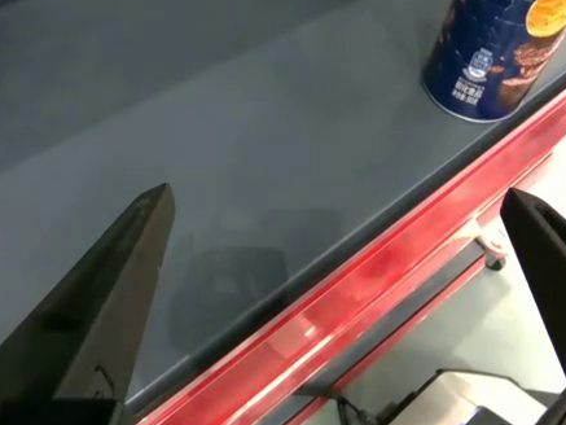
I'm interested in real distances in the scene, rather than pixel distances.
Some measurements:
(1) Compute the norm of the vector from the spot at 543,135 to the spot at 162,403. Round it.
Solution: ~11 inches
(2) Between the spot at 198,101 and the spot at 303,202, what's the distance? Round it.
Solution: ~4 inches
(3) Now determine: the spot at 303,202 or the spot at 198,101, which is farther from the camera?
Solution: the spot at 198,101
